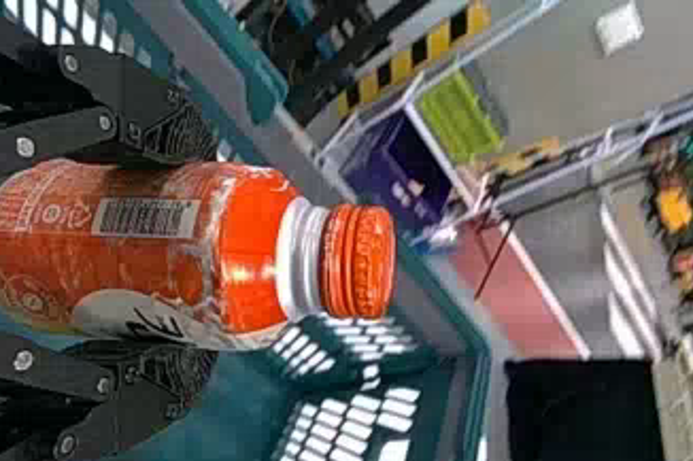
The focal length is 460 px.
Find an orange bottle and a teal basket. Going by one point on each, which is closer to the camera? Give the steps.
Orange bottle: pixel (188, 253), depth ~ 12.8 cm
Teal basket: pixel (334, 423), depth ~ 43.3 cm
Compare the depths: 12.8 < 43.3
Closer to the camera: orange bottle
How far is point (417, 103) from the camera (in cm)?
173.2
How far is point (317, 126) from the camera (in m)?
2.184
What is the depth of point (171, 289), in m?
0.131
